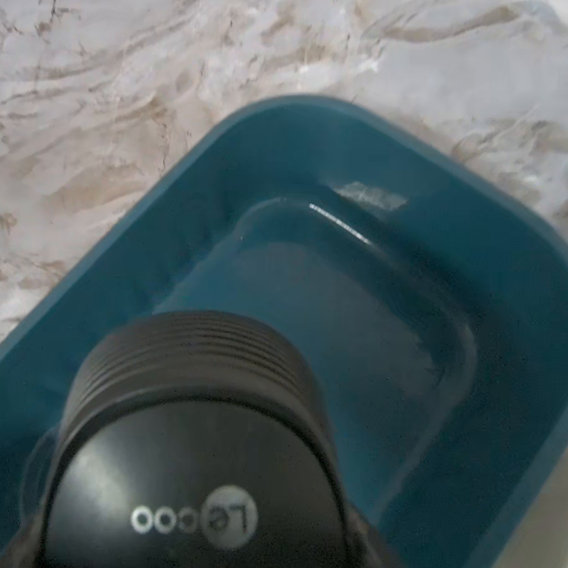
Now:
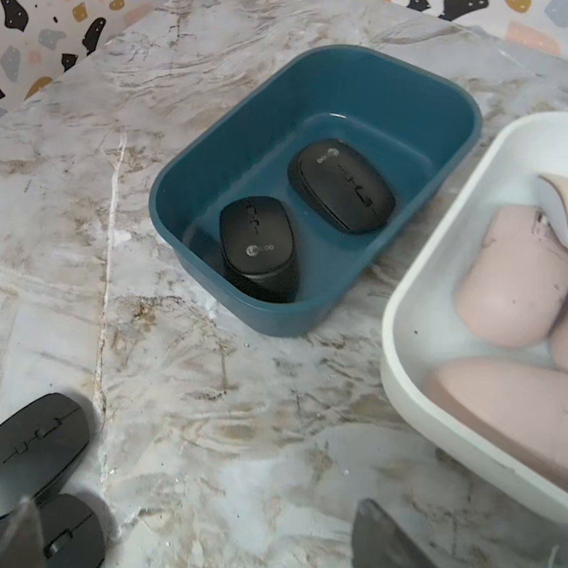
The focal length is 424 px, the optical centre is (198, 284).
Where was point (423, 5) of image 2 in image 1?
out of view
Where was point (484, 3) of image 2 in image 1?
out of view
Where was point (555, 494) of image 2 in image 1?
out of view
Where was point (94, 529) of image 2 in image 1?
out of view
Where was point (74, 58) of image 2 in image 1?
out of view
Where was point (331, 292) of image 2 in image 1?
out of view
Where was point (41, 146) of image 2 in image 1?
out of view
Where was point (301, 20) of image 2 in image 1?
out of view
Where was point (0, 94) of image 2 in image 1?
out of view
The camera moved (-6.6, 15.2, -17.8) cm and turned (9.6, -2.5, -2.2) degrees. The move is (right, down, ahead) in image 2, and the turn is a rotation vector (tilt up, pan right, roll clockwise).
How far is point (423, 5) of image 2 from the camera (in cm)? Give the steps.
In image 1: out of view, so can't triangulate
Depth: about 49.8 cm
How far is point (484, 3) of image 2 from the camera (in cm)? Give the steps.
In image 1: out of view, so can't triangulate
Depth: about 45.4 cm
